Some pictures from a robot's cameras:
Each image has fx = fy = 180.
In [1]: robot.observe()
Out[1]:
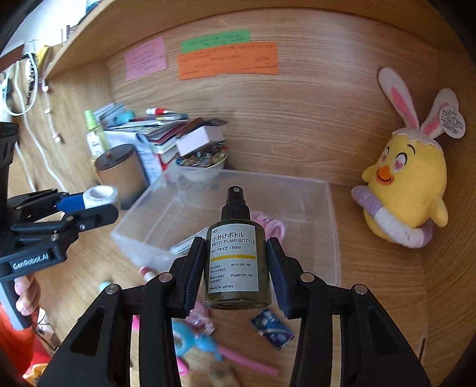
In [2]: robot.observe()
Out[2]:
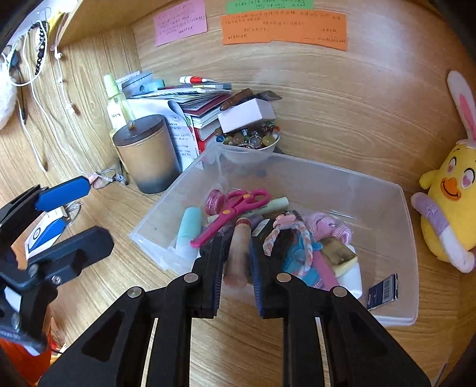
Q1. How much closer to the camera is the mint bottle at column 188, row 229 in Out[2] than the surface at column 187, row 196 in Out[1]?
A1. 5.9 inches

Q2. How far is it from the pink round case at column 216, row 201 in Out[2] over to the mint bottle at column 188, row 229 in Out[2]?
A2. approx. 2.2 inches

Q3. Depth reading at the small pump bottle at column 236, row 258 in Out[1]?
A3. approx. 3.8 inches

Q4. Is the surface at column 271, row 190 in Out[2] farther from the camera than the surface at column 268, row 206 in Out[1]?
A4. no

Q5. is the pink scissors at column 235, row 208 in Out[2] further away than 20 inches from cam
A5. no

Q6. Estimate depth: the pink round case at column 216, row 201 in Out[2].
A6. approx. 9.0 inches

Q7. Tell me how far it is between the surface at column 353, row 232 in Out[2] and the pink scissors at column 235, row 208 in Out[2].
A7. approx. 6.4 inches

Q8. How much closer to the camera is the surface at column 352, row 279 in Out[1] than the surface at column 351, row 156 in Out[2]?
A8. 3.1 inches

